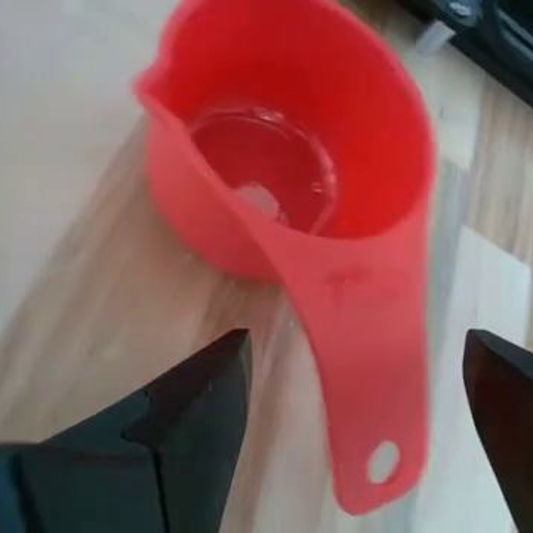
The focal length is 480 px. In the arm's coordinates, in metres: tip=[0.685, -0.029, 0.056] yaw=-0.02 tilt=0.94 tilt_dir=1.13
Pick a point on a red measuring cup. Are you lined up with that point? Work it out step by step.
Red measuring cup: pixel (287, 141)
Going straight down, the gripper lands at: (280, 387)
Offset right in the picture: about -0.008 m
Offset up in the picture: about 0.079 m
Picture right, in the arm's axes = (cos(yaw), sin(yaw)) = (cos(-0.02), sin(-0.02)) = (1.000, -0.020)
Picture up, in the arm's axes = (-sin(yaw), cos(yaw)) = (0.020, 1.000)
Move = offset right * picture right + offset up * picture up = -0.008 * (1.000, -0.020) + 0.079 * (0.020, 1.000) = (-0.006, 0.079) m
Target = tip + move = (0.685, -0.029) + (-0.006, 0.079) = (0.679, 0.050) m
Length of the move = sqrt((-0.006)^2 + 0.079^2) = 0.079 m
Lined up (within 0.02 m)? 0.079 >= 0.02, so no
